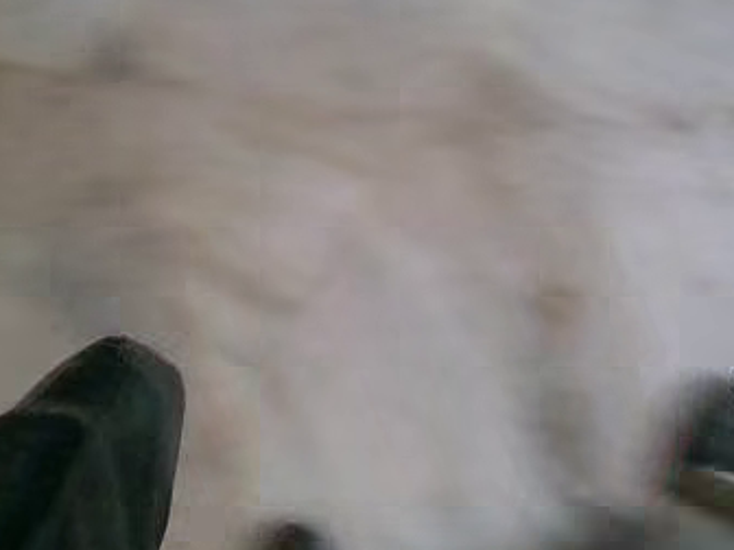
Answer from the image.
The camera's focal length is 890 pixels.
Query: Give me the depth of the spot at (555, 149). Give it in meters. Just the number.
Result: 0.639
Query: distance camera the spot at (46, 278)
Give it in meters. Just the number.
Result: 0.812
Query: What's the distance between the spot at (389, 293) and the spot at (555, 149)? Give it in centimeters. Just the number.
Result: 16.1
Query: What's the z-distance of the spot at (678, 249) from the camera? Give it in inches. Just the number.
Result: 23.8
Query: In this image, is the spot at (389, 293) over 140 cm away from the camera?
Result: no
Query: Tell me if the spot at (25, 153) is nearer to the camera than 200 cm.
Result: yes
